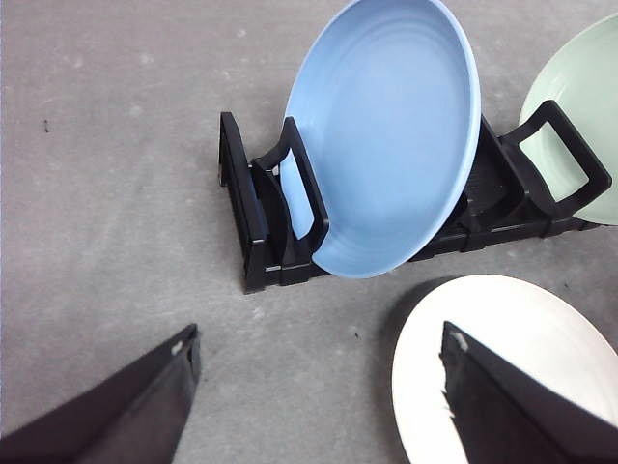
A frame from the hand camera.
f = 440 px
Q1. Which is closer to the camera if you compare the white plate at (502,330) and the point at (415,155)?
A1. the point at (415,155)

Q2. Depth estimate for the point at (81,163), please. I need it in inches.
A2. roughly 15.0 inches

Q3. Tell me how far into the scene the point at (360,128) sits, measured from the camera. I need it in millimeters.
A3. roughly 348 millimeters

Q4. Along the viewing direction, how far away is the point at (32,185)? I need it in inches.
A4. roughly 14.2 inches

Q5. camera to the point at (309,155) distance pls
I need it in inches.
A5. roughly 15.2 inches

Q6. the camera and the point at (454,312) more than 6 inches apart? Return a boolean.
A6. true

